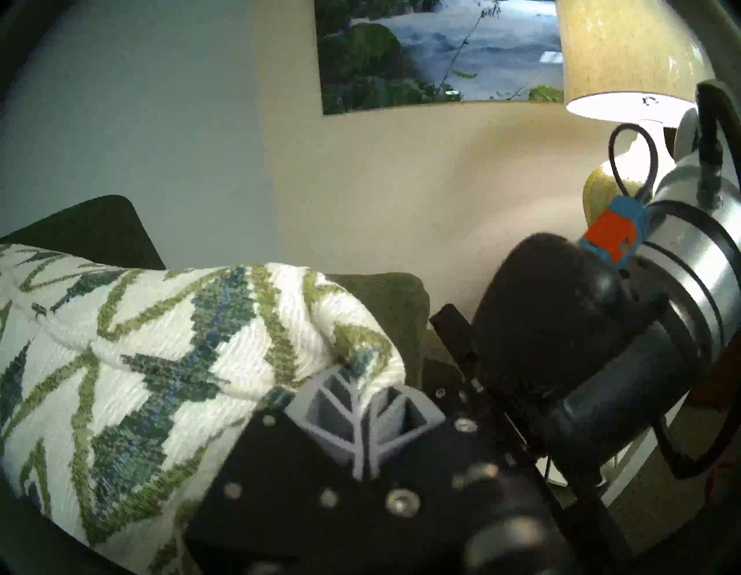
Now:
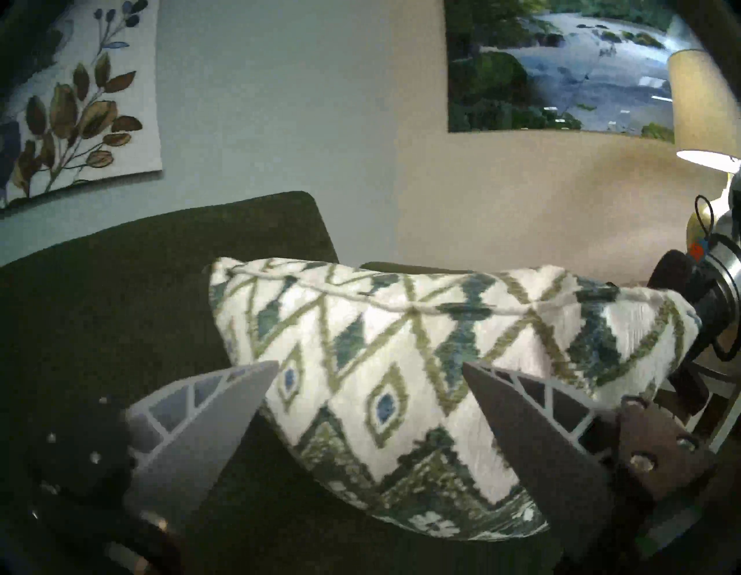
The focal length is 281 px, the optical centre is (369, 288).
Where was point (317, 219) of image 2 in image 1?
[135, 227]
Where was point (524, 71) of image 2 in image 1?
[398, 42]
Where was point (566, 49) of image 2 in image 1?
[443, 14]
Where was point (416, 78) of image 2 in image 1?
[285, 59]
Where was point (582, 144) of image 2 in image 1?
[463, 116]
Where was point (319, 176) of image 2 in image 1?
[171, 173]
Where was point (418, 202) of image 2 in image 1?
[302, 194]
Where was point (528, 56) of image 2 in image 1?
[401, 25]
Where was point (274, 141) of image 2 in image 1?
[109, 141]
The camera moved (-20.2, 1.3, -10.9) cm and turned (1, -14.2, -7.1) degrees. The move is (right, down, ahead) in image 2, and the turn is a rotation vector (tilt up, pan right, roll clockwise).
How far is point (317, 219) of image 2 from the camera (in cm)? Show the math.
Match in image 1: (135, 227)
Lens distortion: too large to triangulate
Depth ≈ 75.6 cm
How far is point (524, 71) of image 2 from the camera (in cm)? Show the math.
Match in image 1: (398, 42)
Lens distortion: too large to triangulate
Depth ≈ 104.0 cm
